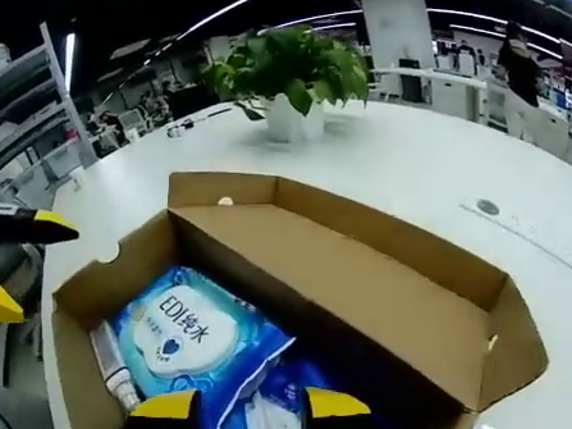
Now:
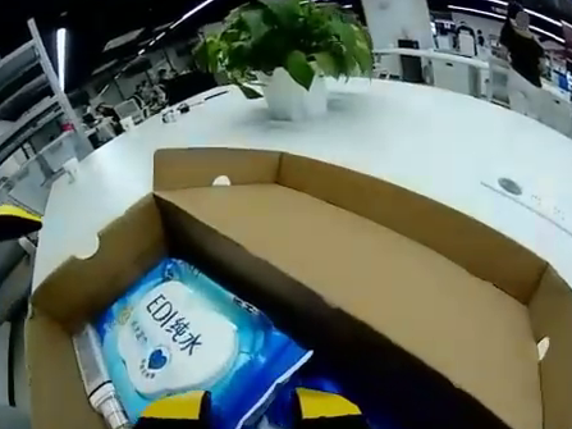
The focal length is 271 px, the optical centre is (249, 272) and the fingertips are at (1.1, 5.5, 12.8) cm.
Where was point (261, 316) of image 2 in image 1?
[257, 313]
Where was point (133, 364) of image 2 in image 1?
[149, 351]
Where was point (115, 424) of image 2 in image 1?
[129, 404]
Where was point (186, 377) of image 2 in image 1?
[195, 360]
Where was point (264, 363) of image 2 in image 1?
[258, 347]
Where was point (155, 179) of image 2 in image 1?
[170, 198]
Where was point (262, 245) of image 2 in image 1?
[261, 257]
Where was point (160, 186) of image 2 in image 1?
[174, 204]
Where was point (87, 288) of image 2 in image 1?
[105, 289]
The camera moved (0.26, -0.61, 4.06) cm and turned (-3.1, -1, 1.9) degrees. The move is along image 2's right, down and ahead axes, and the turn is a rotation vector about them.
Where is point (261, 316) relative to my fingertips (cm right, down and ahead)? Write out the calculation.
Match in image 1: (257, 313)
Lens distortion: small
With the camera's turn undone = (257, 313) rotated by (3.1, 1, -1.9) degrees = (263, 298)
Parallax in y = 298 - 316 = -18 px
Pixels from centre = 298 - 272 = 26 px
Depth = (focal length * move down - pixels from centre * move ahead) / parallax = (271 * (-0.61) - 26 * 4.06) / (-18) = (-165.31 - 105.56) / (-18) = -270.87 / (-18) = 15.0 cm
Right of the camera = (x - centre x) * depth / focal length = (261 - 249) * 15.0 / 271 = 0.7 cm
Down from the camera = (y - centre y) * depth / focal length = (316 - 272) * 15.0 / 271 = 2.4 cm
Offset = (right, down, depth) - fingertips = (0.7, 2.4, 15.0) - (1.1, 5.5, 12.8) = (-0.4, -3.1, 2.2) cm
Would the fingertips close on that exact spot? no
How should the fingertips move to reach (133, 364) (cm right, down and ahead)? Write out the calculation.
Match in image 1: (149, 351)
Lens distortion: too large to triangulate
Estimated depth ~ 16.0 cm
Right of the camera ~ -7.7 cm
Down from the camera ~ 6.1 cm
Offset = (right, down, depth) - fingertips = (-7.7, 6.1, 16.0) - (1.1, 5.5, 12.8) = (-8.8, 0.6, 3.2) cm
Would the fingertips close on that exact spot? no
